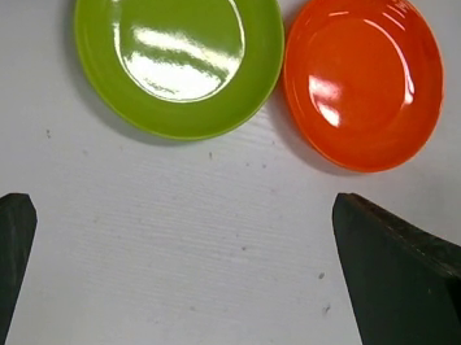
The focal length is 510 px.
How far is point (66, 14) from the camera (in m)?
0.337
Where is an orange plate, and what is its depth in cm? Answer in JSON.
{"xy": [362, 66], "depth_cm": 41.1}
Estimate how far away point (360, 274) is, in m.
0.129
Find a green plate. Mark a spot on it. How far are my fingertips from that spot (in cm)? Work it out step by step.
Where the fingertips would meet: pixel (181, 204), depth ≈ 14.9 cm
Green plate: pixel (181, 27), depth ≈ 36.0 cm
Forward = object depth - fingertip depth = 36.0 - 14.9 = 21.1 cm
Right of the fingertips ≈ -0.8 cm
Down from the fingertips ≈ -10.2 cm
Distance = sqrt(forward^2 + right^2 + down^2) = sqrt(21.1^2 + (-0.8)^2 + (-10.2)^2) = 23.4 cm
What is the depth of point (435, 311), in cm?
8.7
